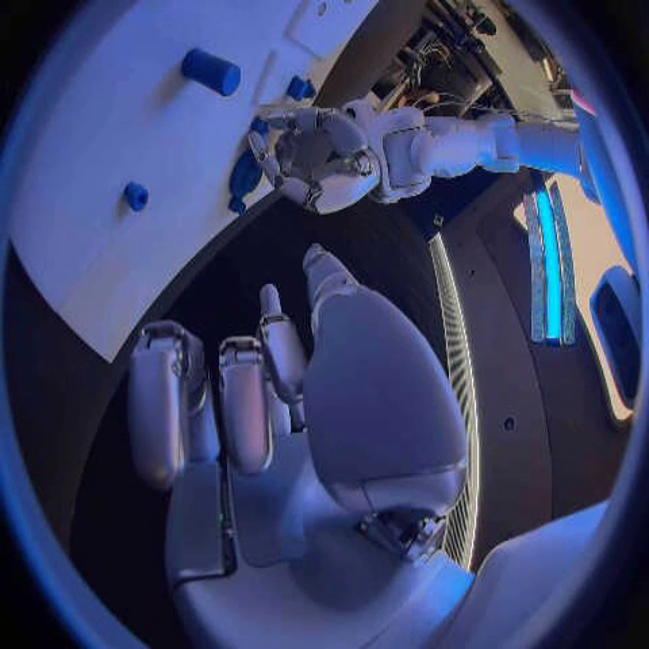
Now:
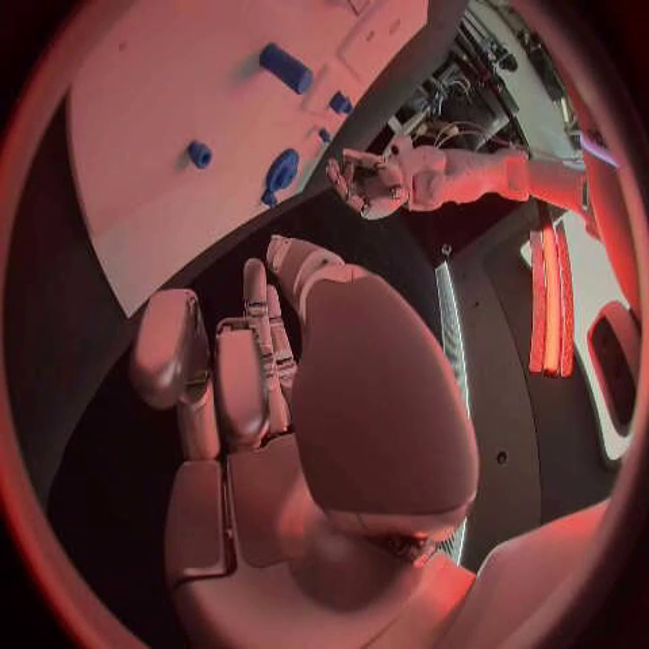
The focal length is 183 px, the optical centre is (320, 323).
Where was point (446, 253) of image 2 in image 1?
[439, 224]
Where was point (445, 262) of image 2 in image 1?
[438, 234]
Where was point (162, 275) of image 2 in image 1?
[137, 313]
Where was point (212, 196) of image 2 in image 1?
[169, 224]
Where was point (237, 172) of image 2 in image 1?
[191, 192]
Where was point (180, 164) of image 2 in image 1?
[119, 213]
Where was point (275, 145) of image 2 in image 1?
[230, 151]
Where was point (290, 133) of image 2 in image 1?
[245, 133]
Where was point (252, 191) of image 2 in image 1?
[215, 204]
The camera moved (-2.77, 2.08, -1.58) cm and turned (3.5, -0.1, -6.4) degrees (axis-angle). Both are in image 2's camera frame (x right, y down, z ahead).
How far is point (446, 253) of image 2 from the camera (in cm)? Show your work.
In image 1: (439, 224)
Lens distortion: too large to triangulate
Estimated depth ~ 245.6 cm
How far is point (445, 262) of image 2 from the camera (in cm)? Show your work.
In image 1: (438, 234)
Lens distortion: too large to triangulate
Estimated depth ~ 253.3 cm
